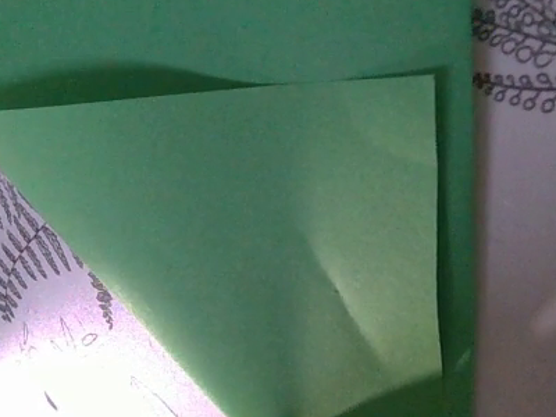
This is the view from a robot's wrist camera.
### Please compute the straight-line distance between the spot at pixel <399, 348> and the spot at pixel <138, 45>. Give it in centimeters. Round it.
My estimate is 6 cm.

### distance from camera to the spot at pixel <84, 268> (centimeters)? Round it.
Around 11 cm.

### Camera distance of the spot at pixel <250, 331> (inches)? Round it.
Estimated at 3 in.

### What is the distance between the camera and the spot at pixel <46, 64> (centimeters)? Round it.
I'd estimate 10 cm.

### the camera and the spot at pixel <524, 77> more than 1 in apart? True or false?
true

